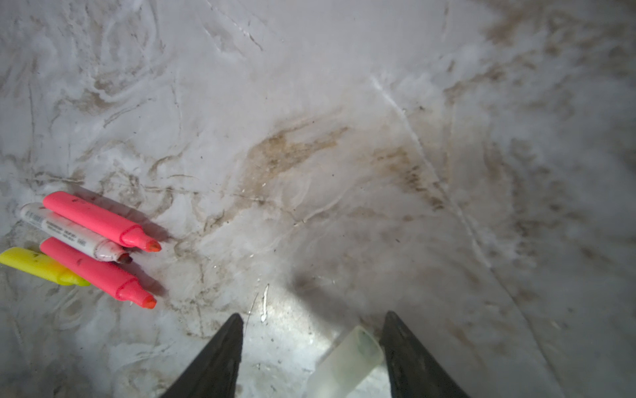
Prompt: Quick one: lateral offset from the jaws to the yellow pen at (49, 266)? Tell me briefly.
Response: Looks like 20.4 centimetres to the left.

Prompt: Question for the scene: gripper goes 3 centimetres ahead in its facing direction — is the white pen at (78, 236) still beyond it?
Response: Yes

Prompt: how much further forward from fingertips to the yellow pen at (49, 266)
Tell me briefly.
Response: 7.3 centimetres in the pointing direction.

Prompt: Quick one: lateral offset from the jaws to the white pen at (78, 236)? Answer in a sentence.
Response: That's 16.2 centimetres to the left.

